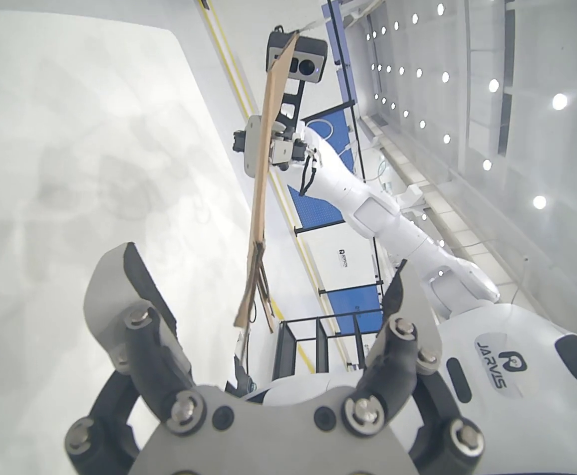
(1) How much farther away does the surface at (182, 203) sit than the surface at (286, 139)? I need it in cm.
Solution: roughly 16.3 centimeters
(2) How much extra distance from the camera does the surface at (334, 275) have compared with the surface at (115, 224)? I need it in cm.
Solution: roughly 389.0 centimeters
(3) How far away from the viewer does the surface at (530, 114) sit? I need it in cm.
Solution: roughly 303.5 centimeters
(4) How far away from the viewer does the surface at (452, 220) sit? I need it in cm.
Solution: roughly 484.9 centimeters
(5) How far off is the surface at (452, 220) from the surface at (334, 275)? I need it in cm.
Solution: roughly 278.1 centimeters
(6) Say how far the surface at (99, 128) is from the surface at (286, 139). I need it in cm.
Solution: roughly 24.3 centimeters
(7) What's the z-distance of the surface at (99, 128) from the camera? I need it in cm.
Solution: roughly 29.0 centimeters
